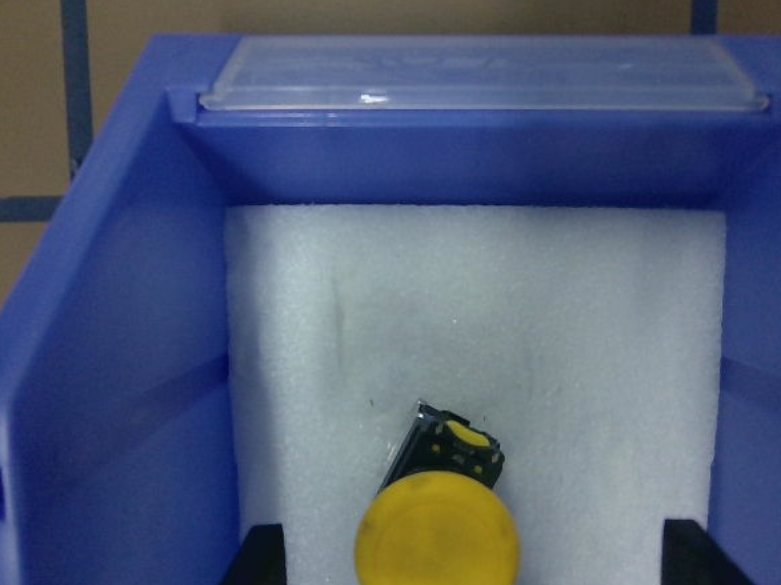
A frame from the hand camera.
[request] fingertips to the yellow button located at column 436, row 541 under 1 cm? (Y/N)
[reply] N
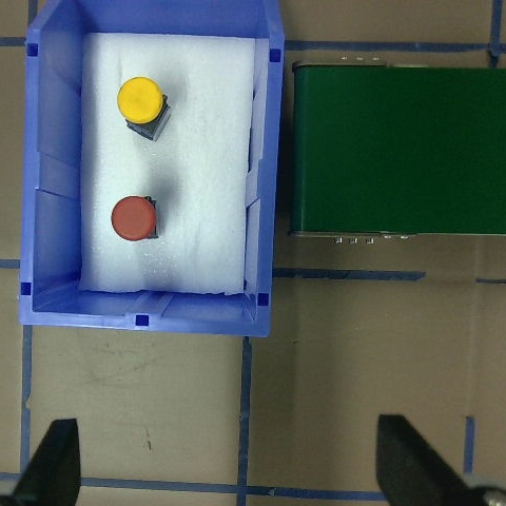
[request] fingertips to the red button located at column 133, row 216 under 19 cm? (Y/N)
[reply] N
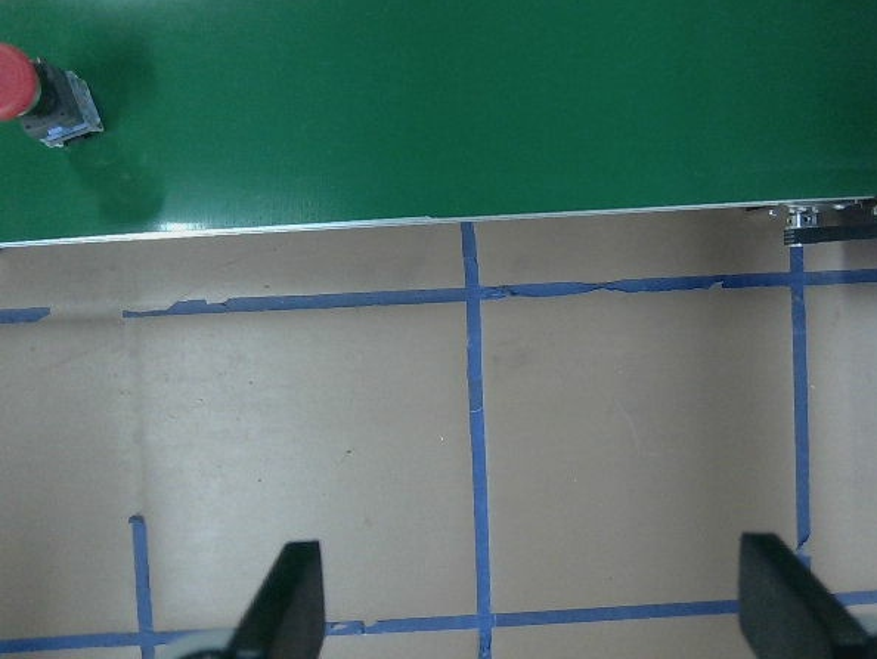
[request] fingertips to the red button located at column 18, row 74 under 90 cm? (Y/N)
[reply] Y
